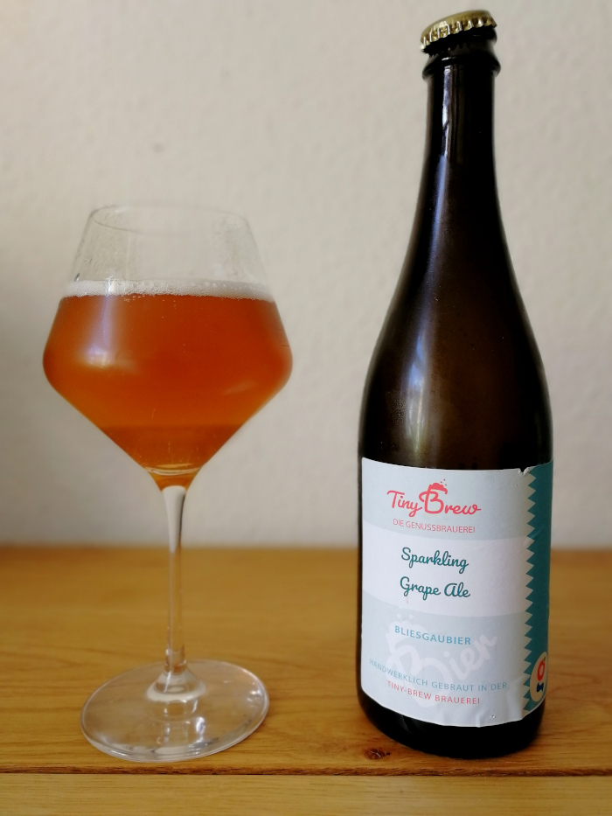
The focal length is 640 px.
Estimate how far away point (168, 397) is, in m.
0.229
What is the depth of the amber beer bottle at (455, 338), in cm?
28.3
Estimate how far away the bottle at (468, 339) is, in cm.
28.3
